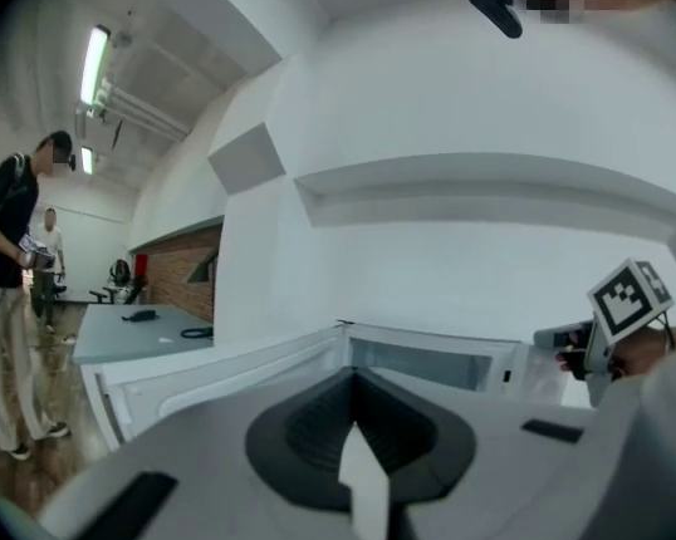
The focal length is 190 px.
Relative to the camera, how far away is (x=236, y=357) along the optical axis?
0.17m

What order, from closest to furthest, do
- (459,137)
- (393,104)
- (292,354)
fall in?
1. (292,354)
2. (459,137)
3. (393,104)

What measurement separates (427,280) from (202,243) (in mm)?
1547

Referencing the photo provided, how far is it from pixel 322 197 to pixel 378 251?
1.167 feet

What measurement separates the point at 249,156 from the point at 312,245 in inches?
17.24

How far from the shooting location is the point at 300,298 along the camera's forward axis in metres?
0.74

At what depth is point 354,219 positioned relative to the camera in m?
0.71

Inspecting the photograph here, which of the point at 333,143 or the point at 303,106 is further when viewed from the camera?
the point at 303,106

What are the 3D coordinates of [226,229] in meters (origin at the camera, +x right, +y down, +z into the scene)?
(-0.509, -0.187, 0.807)

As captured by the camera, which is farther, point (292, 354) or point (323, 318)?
point (323, 318)

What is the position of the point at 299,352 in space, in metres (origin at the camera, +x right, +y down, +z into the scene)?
(-0.055, 0.115, 0.252)

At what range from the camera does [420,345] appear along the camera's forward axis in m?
0.31

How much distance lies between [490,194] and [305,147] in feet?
2.26

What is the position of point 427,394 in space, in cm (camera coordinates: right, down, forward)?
(3.9, 5.6, 6.8)

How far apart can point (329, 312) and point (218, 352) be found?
563mm

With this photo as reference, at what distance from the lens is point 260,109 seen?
0.57 metres

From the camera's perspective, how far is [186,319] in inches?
44.93

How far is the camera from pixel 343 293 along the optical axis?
2.294 ft

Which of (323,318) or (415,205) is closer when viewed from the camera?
(415,205)

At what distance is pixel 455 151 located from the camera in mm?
418

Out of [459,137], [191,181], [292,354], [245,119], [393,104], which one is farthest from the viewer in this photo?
[191,181]

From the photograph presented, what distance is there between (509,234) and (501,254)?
0.242 feet

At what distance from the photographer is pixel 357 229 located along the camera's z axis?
27.70 inches
